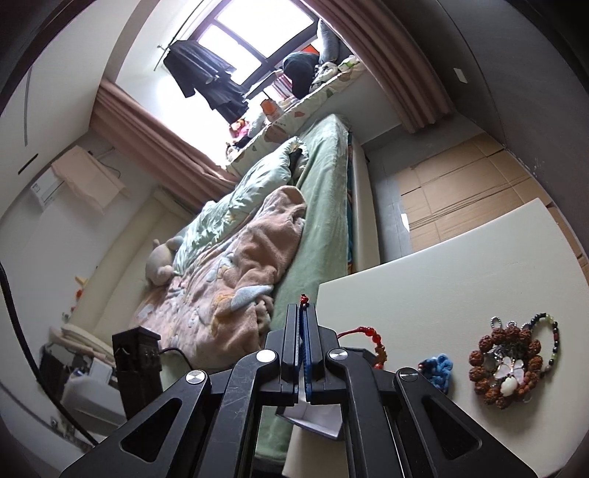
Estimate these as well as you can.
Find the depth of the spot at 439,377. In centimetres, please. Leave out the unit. 18.4
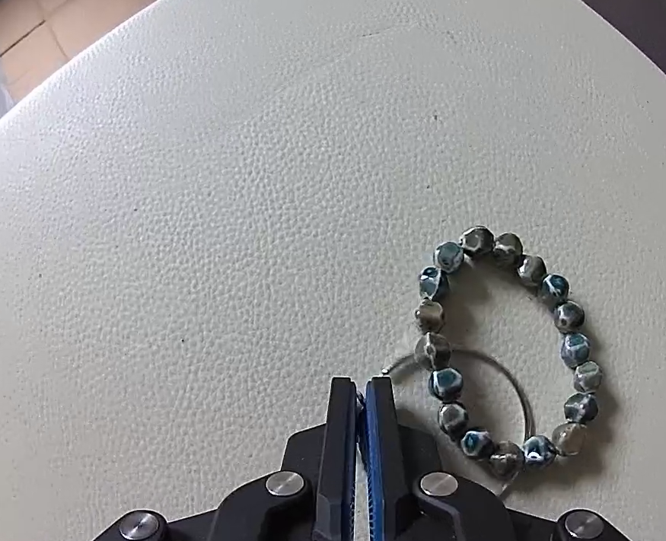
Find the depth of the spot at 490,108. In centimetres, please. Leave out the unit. 14.9
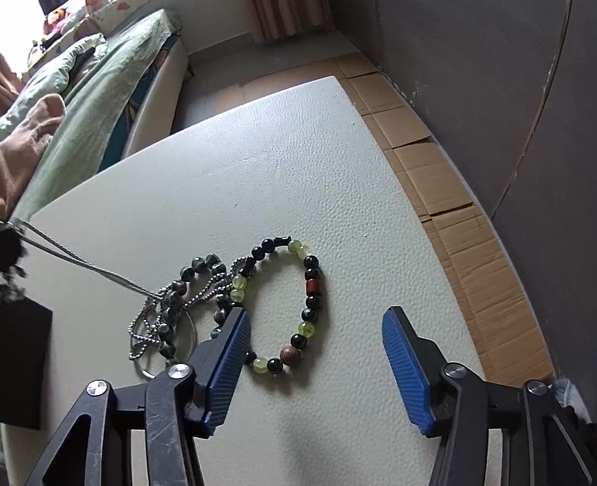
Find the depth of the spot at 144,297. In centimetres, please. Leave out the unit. 17.7
